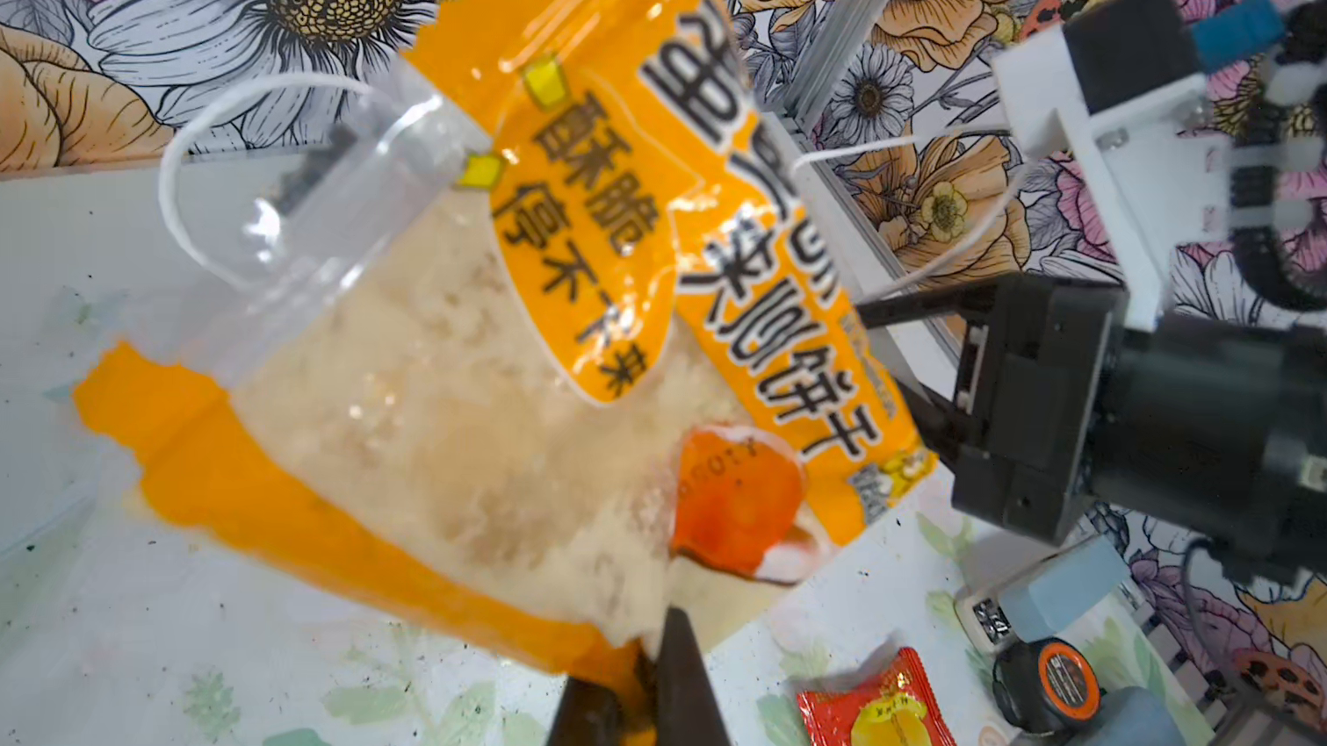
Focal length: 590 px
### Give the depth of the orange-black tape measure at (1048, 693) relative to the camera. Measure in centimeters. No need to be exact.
42

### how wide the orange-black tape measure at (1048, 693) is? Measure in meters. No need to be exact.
0.07

